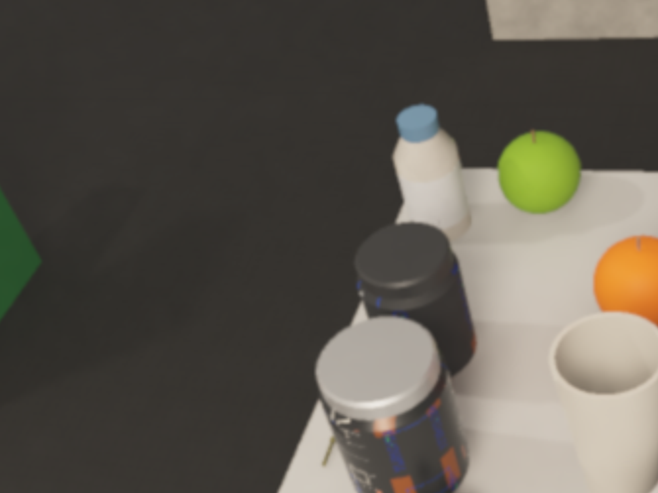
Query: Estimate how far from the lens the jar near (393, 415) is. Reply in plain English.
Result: Roughly 66.8cm from the viewpoint.
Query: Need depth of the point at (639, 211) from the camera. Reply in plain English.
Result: About 89.3cm from the camera.
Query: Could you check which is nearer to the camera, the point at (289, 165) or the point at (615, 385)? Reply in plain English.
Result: That would be the point at (615, 385).
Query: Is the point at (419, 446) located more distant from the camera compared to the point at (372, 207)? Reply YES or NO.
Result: NO
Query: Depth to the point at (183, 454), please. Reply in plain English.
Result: The point at (183, 454) sits about 173.4cm away.
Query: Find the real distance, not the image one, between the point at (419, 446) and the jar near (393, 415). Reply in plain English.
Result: It comes to 3.3cm.
